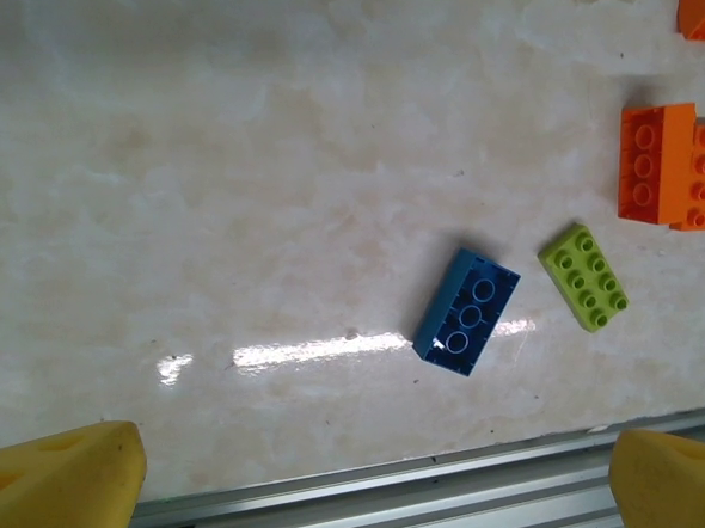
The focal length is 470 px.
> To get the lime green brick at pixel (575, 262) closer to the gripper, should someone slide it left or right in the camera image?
left
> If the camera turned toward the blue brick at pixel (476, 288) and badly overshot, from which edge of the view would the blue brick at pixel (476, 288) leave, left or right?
left
